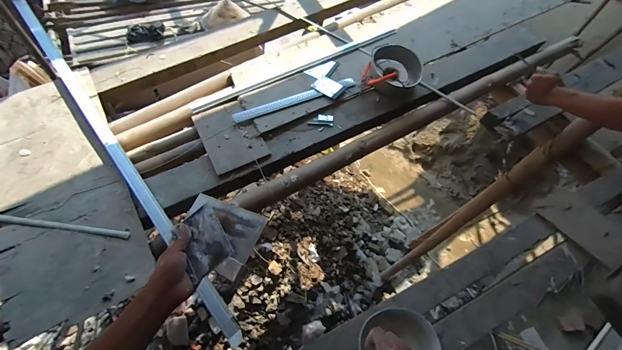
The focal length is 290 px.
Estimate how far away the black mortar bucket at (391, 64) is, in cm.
104.6
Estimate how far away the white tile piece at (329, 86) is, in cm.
101.5
